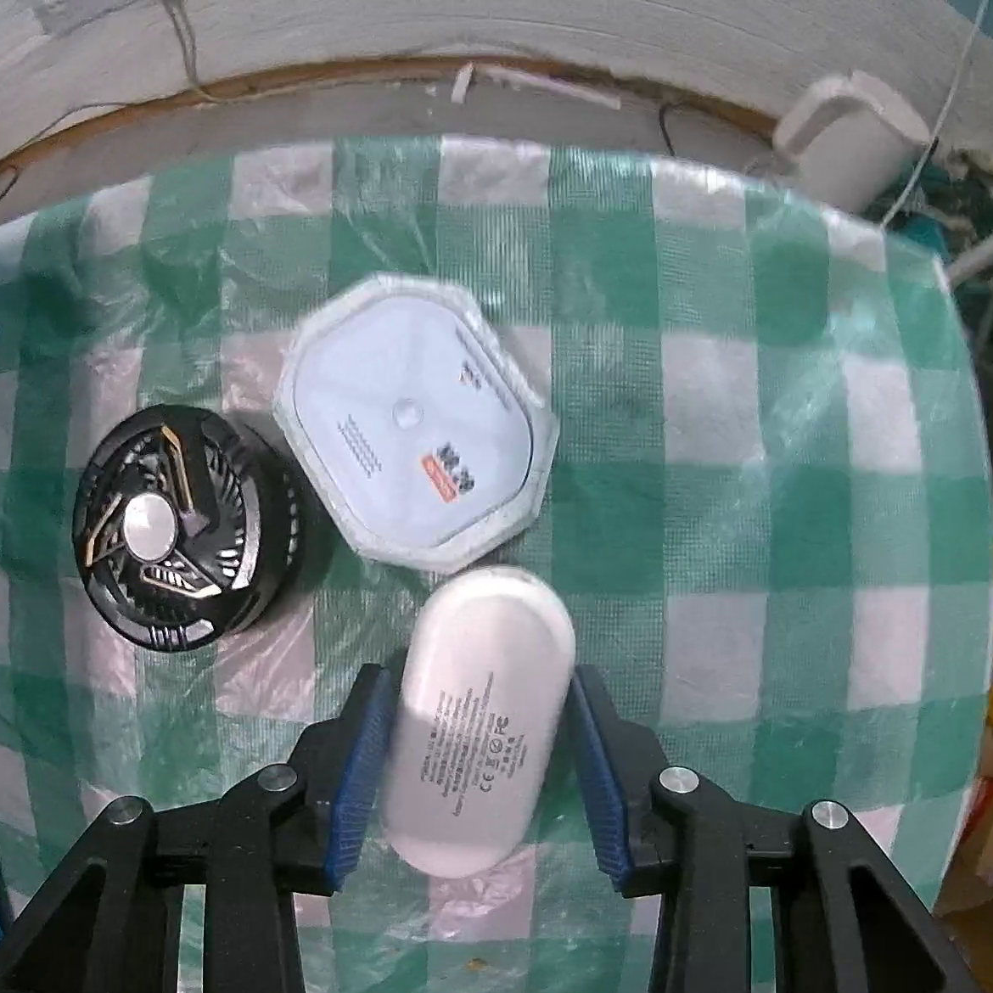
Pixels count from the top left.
<question>If the black fan were nudged slightly to the left in the image, would the gap between it and the white power bank in the photo shrink?</question>
<answer>No.</answer>
<question>If a loop walks image rows from top to bottom, which of the black fan or the white power bank does it hit first?</question>
<answer>The black fan.</answer>
<question>Would panning the wrist camera slightly right bring the black fan nearer the image centre?</question>
<answer>No.</answer>
